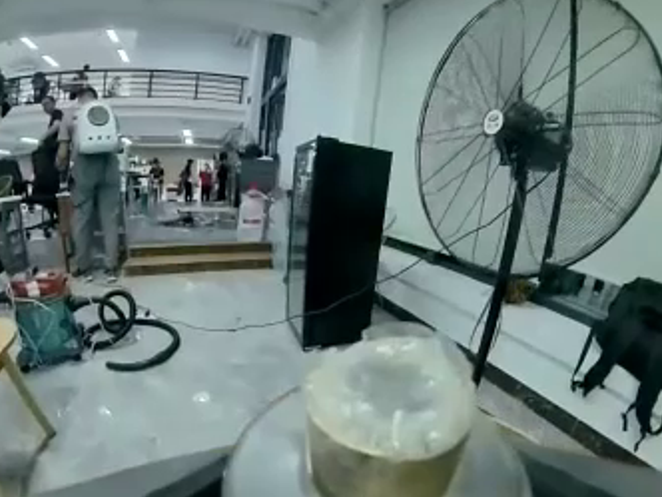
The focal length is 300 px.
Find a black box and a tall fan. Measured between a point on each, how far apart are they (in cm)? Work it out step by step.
Black box: pixel (339, 244), depth ≈ 151.4 cm
Tall fan: pixel (547, 128), depth ≈ 69.4 cm
Offset in the image plane ≈ 66.8 cm
Depth offset = 151.4 − 69.4 = 82.0 cm
Straight-line distance = √(offset in the image plane² + depth offset²) = √(66.8² + 82.0²) = 105.8 cm
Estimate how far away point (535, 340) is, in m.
1.352
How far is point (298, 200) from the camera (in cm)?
155.6
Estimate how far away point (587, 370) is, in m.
1.095
